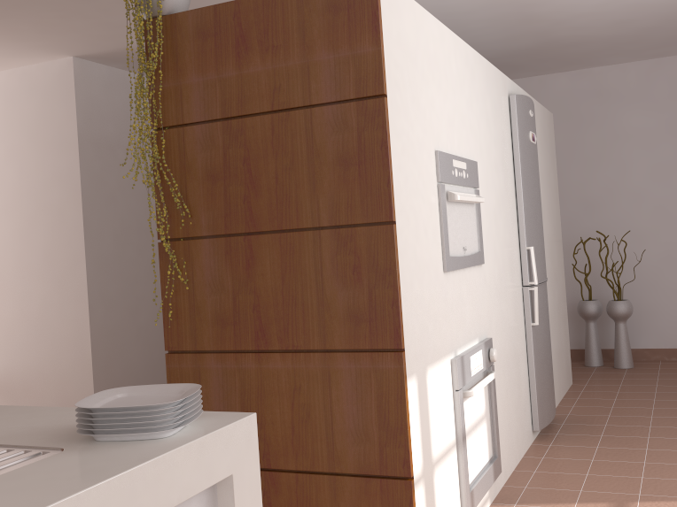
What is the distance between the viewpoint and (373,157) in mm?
2473

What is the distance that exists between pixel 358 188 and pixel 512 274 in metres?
1.82

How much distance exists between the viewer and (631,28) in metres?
5.43

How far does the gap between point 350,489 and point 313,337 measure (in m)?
0.50

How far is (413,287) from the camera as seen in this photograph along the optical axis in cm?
259

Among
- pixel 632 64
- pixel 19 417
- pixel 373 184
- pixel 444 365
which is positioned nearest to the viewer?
pixel 19 417

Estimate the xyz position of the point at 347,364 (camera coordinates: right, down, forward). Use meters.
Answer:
(0.03, 0.36, 2.54)

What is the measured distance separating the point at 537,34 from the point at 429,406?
3.58 m

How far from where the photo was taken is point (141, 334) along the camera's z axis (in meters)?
5.62

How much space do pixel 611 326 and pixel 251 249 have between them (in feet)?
15.9

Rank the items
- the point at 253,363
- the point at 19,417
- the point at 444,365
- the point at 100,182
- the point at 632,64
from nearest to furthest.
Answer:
the point at 19,417
the point at 253,363
the point at 444,365
the point at 100,182
the point at 632,64

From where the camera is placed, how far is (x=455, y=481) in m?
2.90

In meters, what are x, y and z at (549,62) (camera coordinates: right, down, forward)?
(1.71, -1.55, 6.33)

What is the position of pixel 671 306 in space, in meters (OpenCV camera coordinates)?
(2.74, 0.44, 6.51)

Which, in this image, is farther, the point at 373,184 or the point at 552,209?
the point at 552,209

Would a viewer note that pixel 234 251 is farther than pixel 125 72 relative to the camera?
No

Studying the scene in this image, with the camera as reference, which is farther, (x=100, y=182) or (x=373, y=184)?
(x=100, y=182)

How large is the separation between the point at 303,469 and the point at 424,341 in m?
0.58

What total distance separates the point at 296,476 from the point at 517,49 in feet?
13.7

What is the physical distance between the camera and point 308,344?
2.59 metres

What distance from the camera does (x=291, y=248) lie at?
2599mm

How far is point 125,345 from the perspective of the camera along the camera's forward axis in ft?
17.9

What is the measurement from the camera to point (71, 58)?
5.12 m
